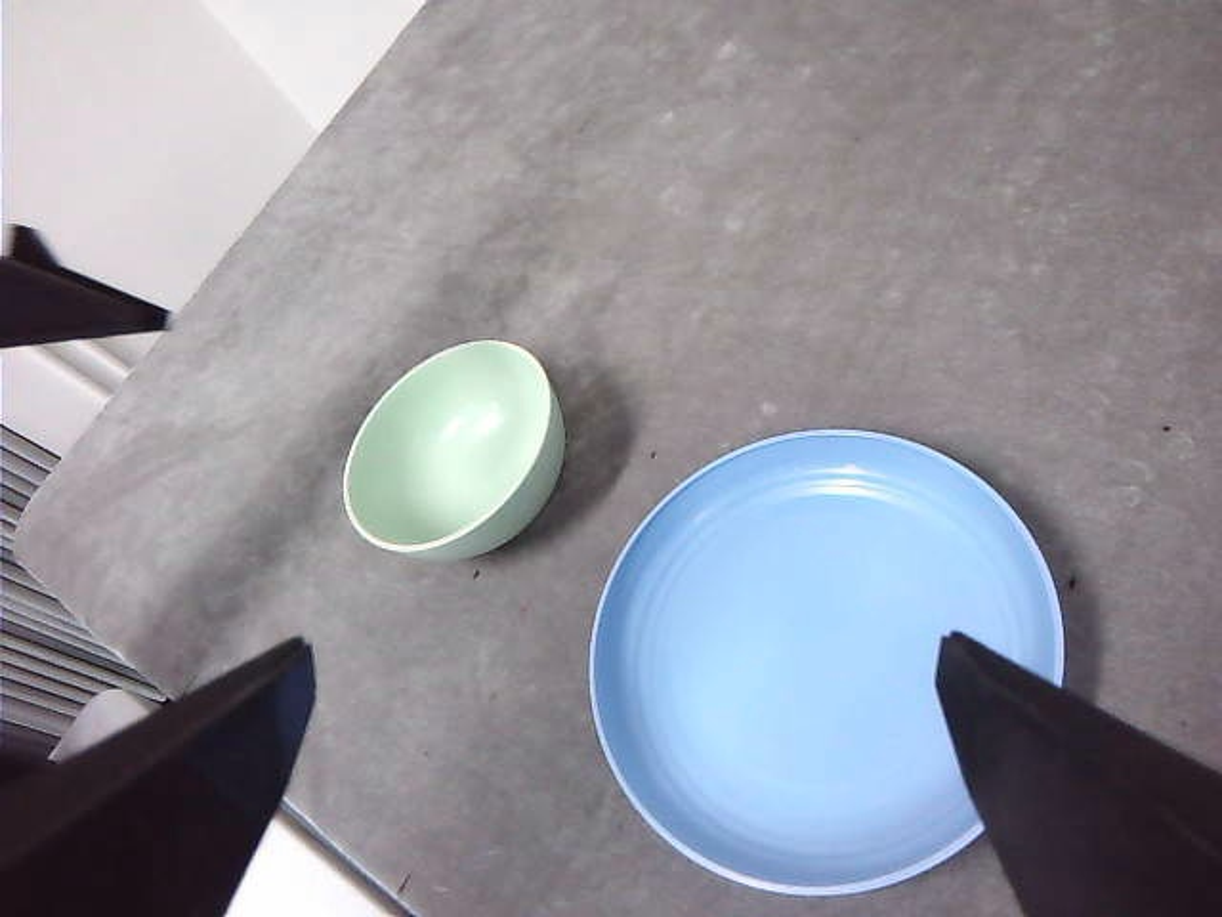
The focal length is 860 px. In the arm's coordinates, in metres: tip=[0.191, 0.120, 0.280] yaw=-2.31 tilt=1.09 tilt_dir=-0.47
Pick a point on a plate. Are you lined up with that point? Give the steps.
Plate: pixel (829, 661)
Going straight down, the gripper lands: below the picture
Gap right in the picture ~ -0.028 m
Gap up in the picture ~ 0.105 m
Picture right, in the arm's axes = (cos(yaw), sin(yaw)) = (cos(-2.31), sin(-2.31)) = (-0.674, -0.739)
Picture up, in the arm's axes = (-sin(yaw), cos(yaw)) = (0.739, -0.674)
Move = gap right * picture right + gap up * picture up = -0.028 * (-0.674, -0.739) + 0.105 * (0.739, -0.674) = (0.096, -0.050) m
Target = tip + move = (0.191, 0.120) + (0.096, -0.050) = (0.287, 0.070) m
Distance to move = sqrt(0.096**2 + (-0.050)**2) = 0.108 m
Lined up (within 0.02 m)? 0.108 >= 0.02, so no
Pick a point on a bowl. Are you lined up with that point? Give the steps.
Bowl: pixel (455, 449)
Going straight down, the gripper lands: below the picture
Gap right in the picture ~ -0.240 m
Gap up in the picture ~ 0.283 m
Picture right, in the arm's axes = (cos(yaw), sin(yaw)) = (cos(-2.31), sin(-2.31)) = (-0.674, -0.739)
Picture up, in the arm's axes = (-sin(yaw), cos(yaw)) = (0.739, -0.674)
Move = gap right * picture right + gap up * picture up = -0.240 * (-0.674, -0.739) + 0.283 * (0.739, -0.674) = (0.371, -0.013) m
Target = tip + move = (0.191, 0.120) + (0.371, -0.013) = (0.562, 0.107) m
Distance to move = sqrt(0.371**2 + (-0.013)**2) = 0.371 m
Lined up (within 0.02 m)? 0.371 >= 0.02, so no
